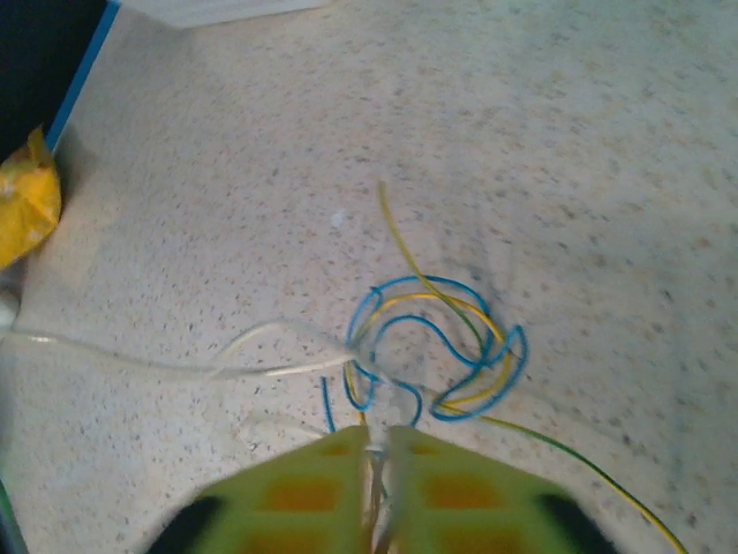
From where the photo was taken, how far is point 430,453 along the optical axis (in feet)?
0.255

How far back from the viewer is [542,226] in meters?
0.167

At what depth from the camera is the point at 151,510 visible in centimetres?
24.5

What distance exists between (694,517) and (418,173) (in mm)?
156

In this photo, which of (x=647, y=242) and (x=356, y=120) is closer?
(x=647, y=242)

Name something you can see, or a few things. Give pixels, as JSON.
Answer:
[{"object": "white strand", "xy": [277, 369]}, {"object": "cables", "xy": [432, 346]}]

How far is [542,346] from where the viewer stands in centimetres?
15.6

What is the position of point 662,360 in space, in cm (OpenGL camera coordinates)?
(8.8, -2.4, -13.5)

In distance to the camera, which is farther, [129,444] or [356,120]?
[129,444]

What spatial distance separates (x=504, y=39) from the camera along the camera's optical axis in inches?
7.86

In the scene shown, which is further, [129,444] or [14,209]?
[14,209]

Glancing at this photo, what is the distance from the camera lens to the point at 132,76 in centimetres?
43.0

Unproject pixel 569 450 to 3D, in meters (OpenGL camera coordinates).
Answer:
(0.057, -0.049, -0.130)

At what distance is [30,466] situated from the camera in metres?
0.334

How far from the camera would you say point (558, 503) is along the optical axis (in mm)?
62

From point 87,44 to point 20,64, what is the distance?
3.13 inches

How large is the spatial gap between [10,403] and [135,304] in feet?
0.600

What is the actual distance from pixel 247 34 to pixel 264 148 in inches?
4.49
